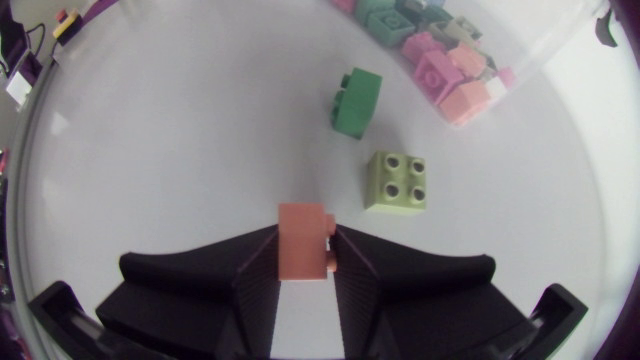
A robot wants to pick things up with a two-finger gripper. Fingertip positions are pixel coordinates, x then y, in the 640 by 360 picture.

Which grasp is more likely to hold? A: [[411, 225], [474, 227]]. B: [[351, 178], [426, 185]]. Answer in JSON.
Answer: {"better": "B", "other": "finger_hits_object"}

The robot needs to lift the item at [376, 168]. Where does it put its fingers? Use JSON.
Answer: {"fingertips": [[349, 180], [428, 192]]}

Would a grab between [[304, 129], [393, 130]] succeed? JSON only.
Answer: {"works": true}

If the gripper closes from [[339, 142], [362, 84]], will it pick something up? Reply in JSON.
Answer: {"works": true}

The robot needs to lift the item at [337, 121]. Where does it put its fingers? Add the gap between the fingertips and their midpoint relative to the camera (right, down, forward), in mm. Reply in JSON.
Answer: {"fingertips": [[318, 99], [384, 122]], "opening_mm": 46, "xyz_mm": [27, -38, 146]}

